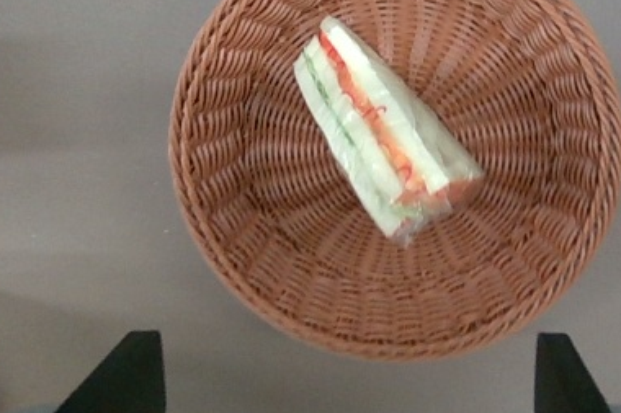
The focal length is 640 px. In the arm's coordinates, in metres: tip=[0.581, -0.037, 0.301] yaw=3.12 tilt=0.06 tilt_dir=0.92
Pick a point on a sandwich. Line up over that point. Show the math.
Sandwich: pixel (384, 131)
Going straight down, the gripper lands at: (388, 164)
Gap right in the picture ≈ -0.002 m
Gap up in the picture ≈ 0.015 m
Picture right, in the arm's axes = (cos(yaw), sin(yaw)) = (cos(3.12), sin(3.12)) = (-1.000, 0.022)
Picture up, in the arm's axes = (-sin(yaw), cos(yaw)) = (-0.022, -1.000)
Move = gap right · picture right + gap up · picture up = -0.002 · (-1.000, 0.022) + 0.015 · (-0.022, -1.000) = (0.002, -0.015) m
New position = tip + move = (0.581, -0.037) + (0.002, -0.015) = (0.583, -0.052) m
Distance to move = √(0.002² + (-0.015)²) = 0.015 m
Lined up before moving (within 0.02 m)? 0.015 < 0.02, so yes
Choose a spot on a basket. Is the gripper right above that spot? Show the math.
Basket: pixel (226, 149)
Going straight down, the gripper lands at: (388, 164)
Gap right in the picture ≈ -0.118 m
Gap up in the picture ≈ -0.014 m, after correcting for the viewing angle (in raw pixels, the point is above the landing spot)
Picture right, in the arm's axes = (cos(yaw), sin(yaw)) = (cos(3.12), sin(3.12)) = (-1.000, 0.022)
Picture up, in the arm's axes = (-sin(yaw), cos(yaw)) = (-0.022, -1.000)
Move = gap right · picture right + gap up · picture up = -0.118 · (-1.000, 0.022) + (-0.014) · (-0.022, -1.000) = (0.118, 0.011) m
New position = tip + move = (0.581, -0.037) + (0.118, 0.011) = (0.699, -0.026) m
Distance to move = √(0.118² + 0.011²) = 0.119 m
Lined up (within 0.02 m)? 0.119 ≥ 0.02, so no
